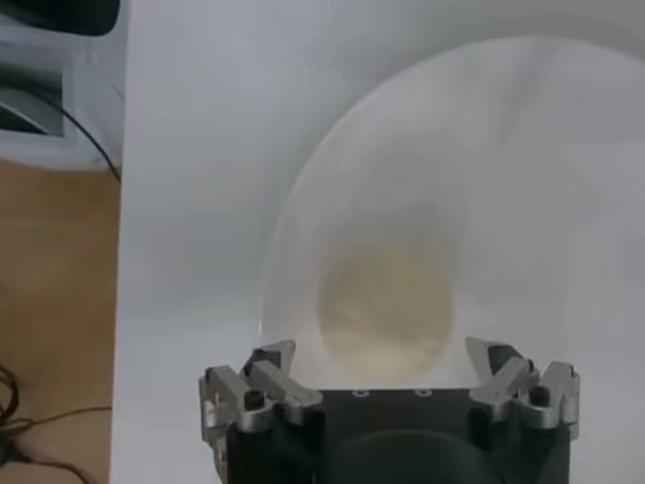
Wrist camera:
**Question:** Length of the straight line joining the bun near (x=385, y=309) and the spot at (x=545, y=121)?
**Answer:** 146 millimeters

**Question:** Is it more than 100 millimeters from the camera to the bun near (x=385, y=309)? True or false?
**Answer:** true

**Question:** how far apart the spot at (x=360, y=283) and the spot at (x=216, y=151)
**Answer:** 114 millimeters

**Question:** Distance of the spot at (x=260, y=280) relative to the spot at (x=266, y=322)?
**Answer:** 25 millimeters

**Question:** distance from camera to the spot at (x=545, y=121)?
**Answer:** 245 millimeters

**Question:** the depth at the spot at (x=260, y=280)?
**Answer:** 263 millimeters

